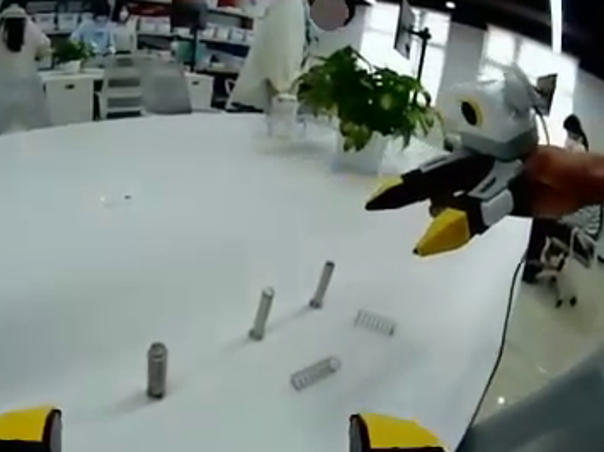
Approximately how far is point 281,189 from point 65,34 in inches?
210.05

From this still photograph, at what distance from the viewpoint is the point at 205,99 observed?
10.693 ft

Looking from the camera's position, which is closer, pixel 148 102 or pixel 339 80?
pixel 339 80

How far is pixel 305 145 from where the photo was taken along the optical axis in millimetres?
1153

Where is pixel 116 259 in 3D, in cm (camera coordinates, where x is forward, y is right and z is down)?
(39.9, -22.7, 4.0)

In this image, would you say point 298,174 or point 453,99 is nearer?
point 453,99

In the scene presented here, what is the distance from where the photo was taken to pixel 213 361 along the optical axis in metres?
0.305

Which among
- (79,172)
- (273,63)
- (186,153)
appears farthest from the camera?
(273,63)

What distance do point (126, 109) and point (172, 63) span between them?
537 millimetres

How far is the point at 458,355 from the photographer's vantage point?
1.307 feet

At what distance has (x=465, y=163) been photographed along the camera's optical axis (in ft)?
1.068

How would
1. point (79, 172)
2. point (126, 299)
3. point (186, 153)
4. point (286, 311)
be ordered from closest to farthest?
point (126, 299), point (286, 311), point (79, 172), point (186, 153)

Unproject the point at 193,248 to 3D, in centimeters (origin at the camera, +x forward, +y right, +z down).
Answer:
(46.1, -14.4, 3.0)

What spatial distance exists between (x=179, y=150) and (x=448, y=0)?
589.4cm

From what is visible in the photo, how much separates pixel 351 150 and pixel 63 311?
80.8 cm

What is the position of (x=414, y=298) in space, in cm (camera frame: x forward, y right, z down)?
(48.9, 16.3, 9.8)

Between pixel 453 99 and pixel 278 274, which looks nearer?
pixel 453 99

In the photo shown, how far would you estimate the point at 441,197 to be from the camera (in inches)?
13.76

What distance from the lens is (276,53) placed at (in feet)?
5.039

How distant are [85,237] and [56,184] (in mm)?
212

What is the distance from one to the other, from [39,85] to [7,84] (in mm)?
145

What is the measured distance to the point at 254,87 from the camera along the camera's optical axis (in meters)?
1.658

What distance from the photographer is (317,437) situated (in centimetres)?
26.1
